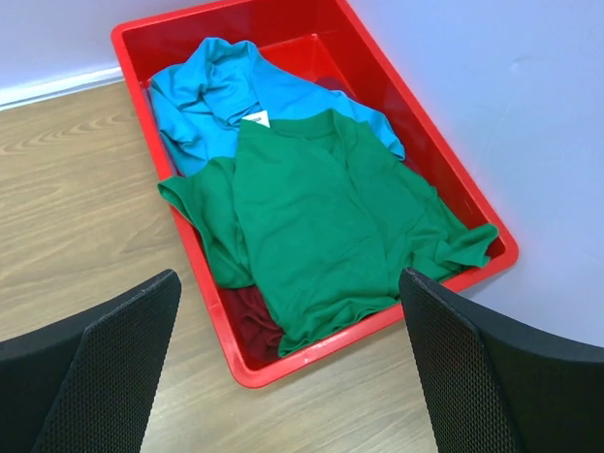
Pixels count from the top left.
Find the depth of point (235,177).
387 mm
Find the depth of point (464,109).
372 mm
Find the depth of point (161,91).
469 mm
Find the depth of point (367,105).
500 mm
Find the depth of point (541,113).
297 mm
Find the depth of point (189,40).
488 mm
